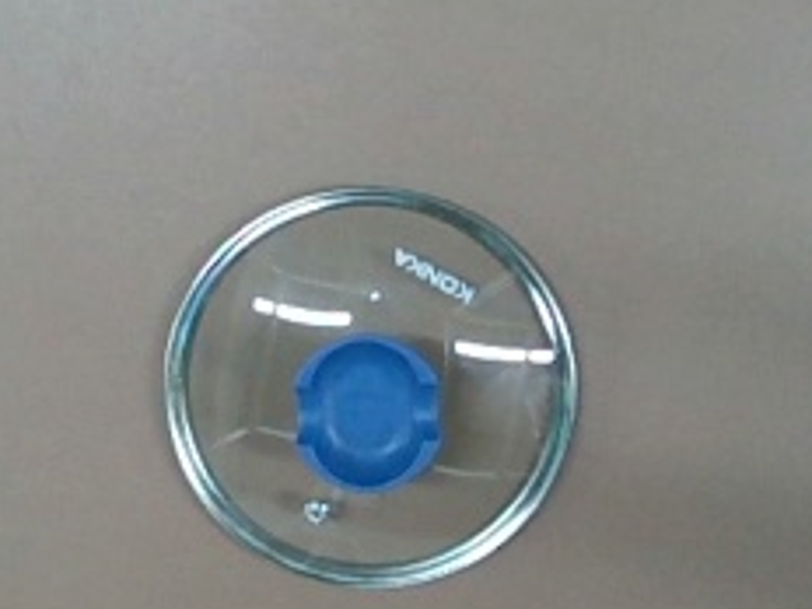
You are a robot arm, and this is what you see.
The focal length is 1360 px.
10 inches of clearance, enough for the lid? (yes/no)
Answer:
yes
